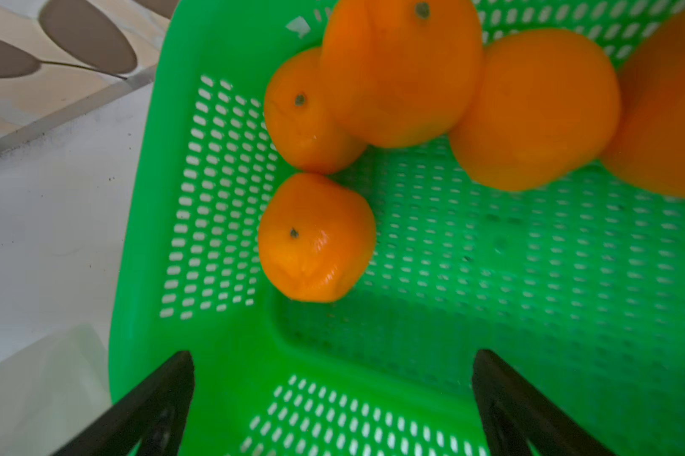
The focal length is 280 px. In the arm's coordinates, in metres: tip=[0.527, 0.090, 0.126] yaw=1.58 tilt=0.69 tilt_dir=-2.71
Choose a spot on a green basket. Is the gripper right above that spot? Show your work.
Green basket: at (532, 267)
Going straight down, the gripper lands at: (380, 311)
Offset right in the picture ≈ 0.091 m
Offset up in the picture ≈ 0.029 m
Picture right, in the arm's axes = (cos(yaw), sin(yaw)) = (cos(1.58), sin(1.58)) = (-0.009, 1.000)
Picture up, in the arm's axes = (-sin(yaw), cos(yaw)) = (-1.000, -0.009)
Move = offset right × picture right + offset up × picture up = 0.091 × (-0.009, 1.000) + 0.029 × (-1.000, -0.009) = (-0.030, 0.091) m
New position = tip + move = (0.527, 0.090) + (-0.030, 0.091) = (0.497, 0.181) m
Distance to move = √((-0.030)² + 0.091²) = 0.096 m
Lined up (within 0.02 m)? 0.096 ≥ 0.02, so no
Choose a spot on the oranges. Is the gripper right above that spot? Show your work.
Oranges: at (401, 56)
Going straight down, the gripper lands at: (380, 311)
Offset right in the picture ≈ 0.025 m
Offset up in the picture ≈ 0.115 m
Picture right, in the arm's axes = (cos(yaw), sin(yaw)) = (cos(1.58), sin(1.58)) = (-0.009, 1.000)
Picture up, in the arm's axes = (-sin(yaw), cos(yaw)) = (-1.000, -0.009)
Move = offset right × picture right + offset up × picture up = 0.025 × (-0.009, 1.000) + 0.115 × (-1.000, -0.009) = (-0.115, 0.024) m
New position = tip + move = (0.527, 0.090) + (-0.115, 0.024) = (0.412, 0.114) m
Distance to move = √((-0.115)² + 0.024²) = 0.117 m
Lined up (within 0.02 m)? 0.117 ≥ 0.02, so no
